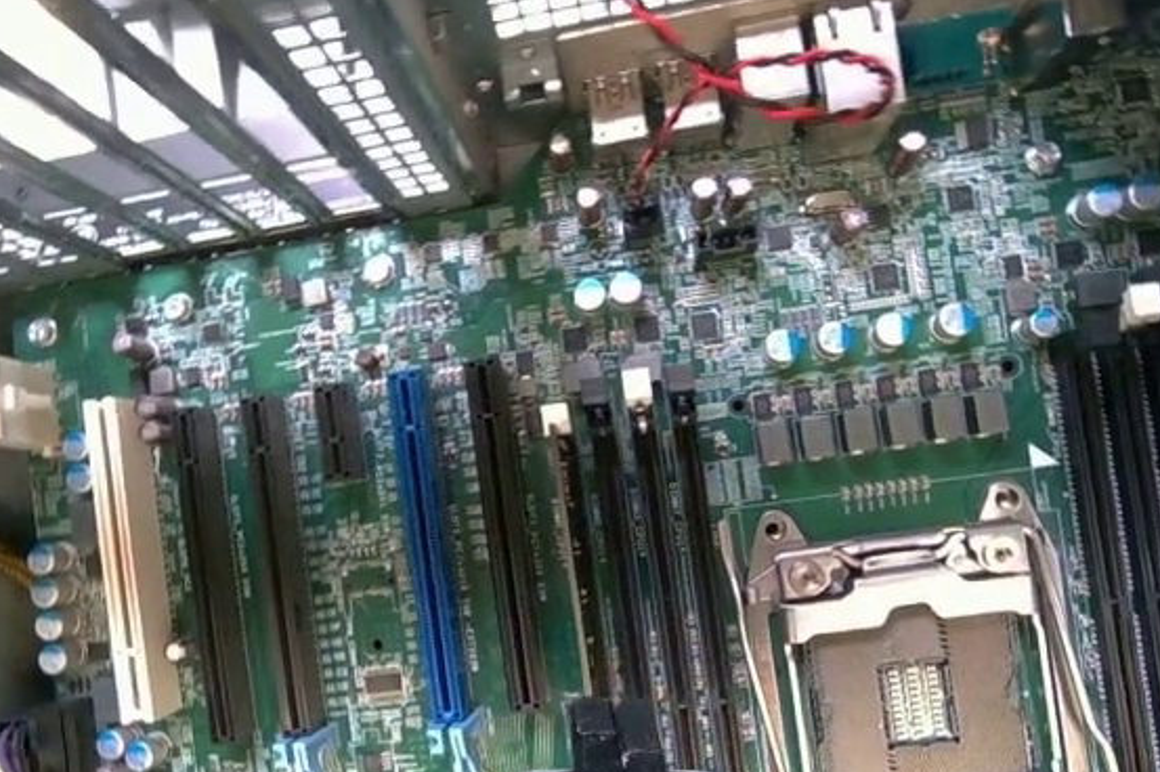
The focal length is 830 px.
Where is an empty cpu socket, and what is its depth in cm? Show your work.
Location: (915, 701)
Edge pixels: (785, 695), (1056, 651)
Size in pixels = sqrt((1056 - 785)^2 + (695 - 651)^2) = 275 px
True size: about 6.6 cm
Depth = focal length * true size / size in pixels = 830 * 6.6 / 275 = 19.9 cm
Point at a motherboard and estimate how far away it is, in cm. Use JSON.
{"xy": [863, 378], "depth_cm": 20.6}
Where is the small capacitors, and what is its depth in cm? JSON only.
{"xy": [886, 330], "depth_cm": 19.8}
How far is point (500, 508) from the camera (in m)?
0.207
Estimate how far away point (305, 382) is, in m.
0.224
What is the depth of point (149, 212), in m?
0.200
